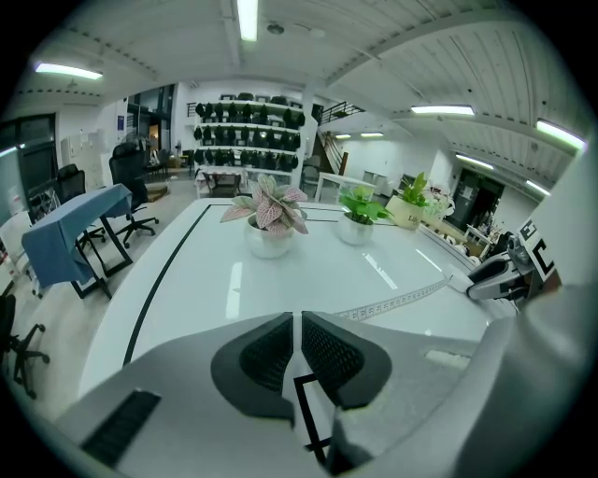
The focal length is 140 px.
Q: Let me know the depth of the spot at (x=342, y=163). (in cm)
A: It's 485 centimeters away.
Q: quick q: the spot at (x=428, y=251) under 20 centimeters from the cam? Yes or no?
A: No
Q: what is distance between the spot at (x=344, y=139) and the spot at (x=372, y=294)
(in cm)
A: Looks like 726 centimeters.
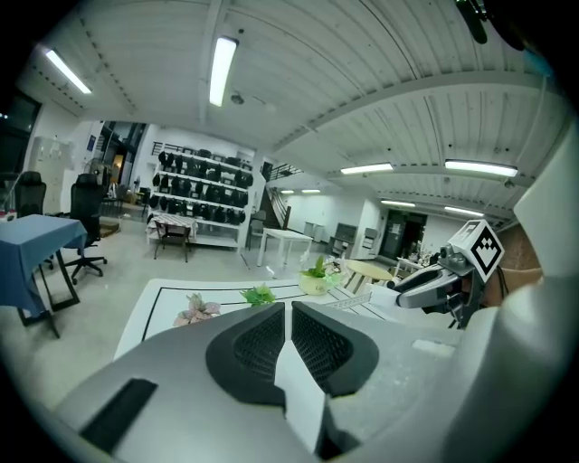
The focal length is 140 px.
Q: Let me know the depth of the spot at (x=377, y=241). (in cm)
A: It's 532 centimeters away.
Q: quick q: the spot at (x=299, y=185) under 300 centimeters from the cam? Yes or no?
A: No
Q: what is distance between the spot at (x=337, y=247) and the spot at (x=216, y=166)
(in cm)
A: Looks like 458 centimeters.
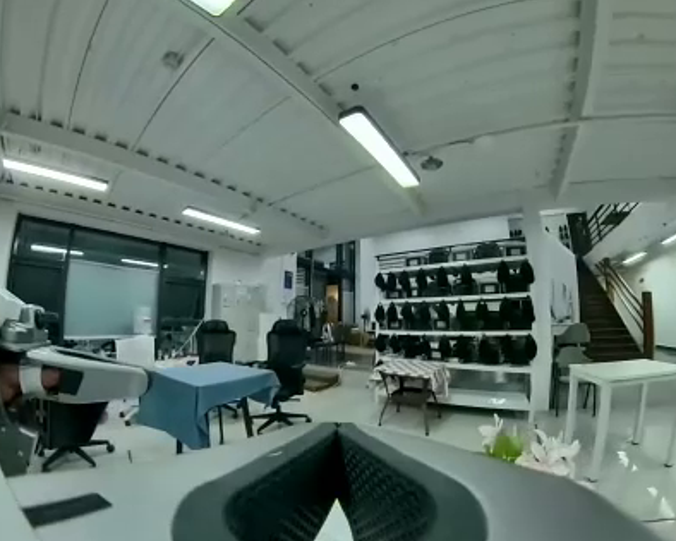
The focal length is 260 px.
Q: Let me know the depth of the spot at (x=524, y=273). (in cm)
A: It's 251 centimeters away.
Q: quick q: the spot at (x=534, y=366) under 400 centimeters from the cam? Yes or no?
A: Yes
Q: what is distance between the spot at (x=163, y=255) and the spot at (x=534, y=366)
(in cm)
A: Looks like 619 centimeters.
